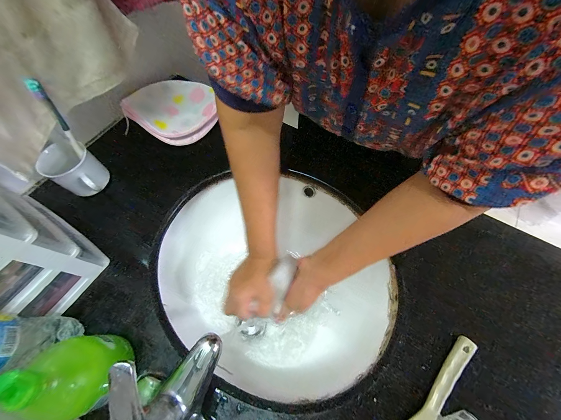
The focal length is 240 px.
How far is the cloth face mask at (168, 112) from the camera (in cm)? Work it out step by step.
Endpoints: (123, 112), (217, 112)
True size ≈ 20.1 cm
Size in the image = 217 − 123 = 94 px
Depth = focal length × true size / size in the image = 240 × 20.1 / 94 = 51.3 cm
